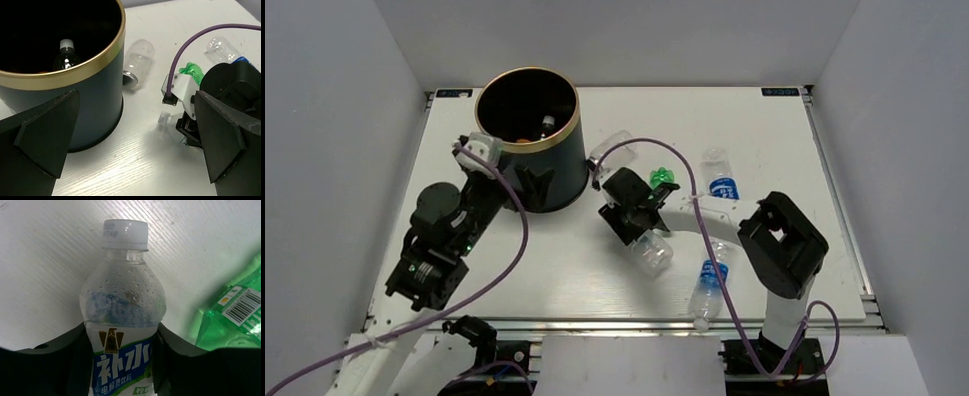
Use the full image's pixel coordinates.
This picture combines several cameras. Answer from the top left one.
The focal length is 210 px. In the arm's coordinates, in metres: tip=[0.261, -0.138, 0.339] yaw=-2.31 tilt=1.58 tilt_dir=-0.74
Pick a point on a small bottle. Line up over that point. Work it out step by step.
Small bottle: pixel (64, 53)
Spot straight below the gripper: (117, 187)
Offset right in the image ≈ -0.138 m
Offset up in the image ≈ 0.231 m
Image right, in the arm's axes = (cos(yaw), sin(yaw)) = (cos(-2.31), sin(-2.31)) = (-0.674, -0.739)
Image up, in the arm's axes = (-sin(yaw), cos(yaw)) = (0.739, -0.674)
Move = offset right × image right + offset up × image up = -0.138 × (-0.674, -0.739) + 0.231 × (0.739, -0.674) = (0.264, -0.054) m
Goal = tip + move = (0.261, -0.138) + (0.264, -0.054) = (0.525, -0.192) m
Length of the move = √(0.264² + (-0.054)²) = 0.269 m
Lined up before moving (within 0.02 m)? 0.269 ≥ 0.02, so no
